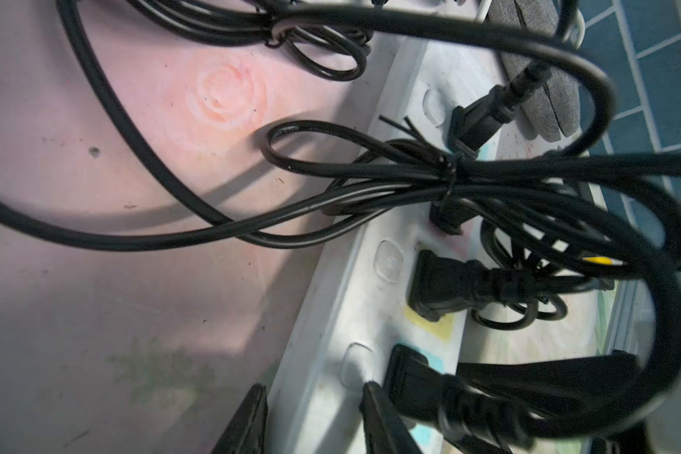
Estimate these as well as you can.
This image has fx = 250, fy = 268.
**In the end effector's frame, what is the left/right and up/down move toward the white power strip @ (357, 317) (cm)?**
right 1.7 and up 2.3

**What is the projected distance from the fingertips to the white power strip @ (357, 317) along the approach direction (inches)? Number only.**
0.4

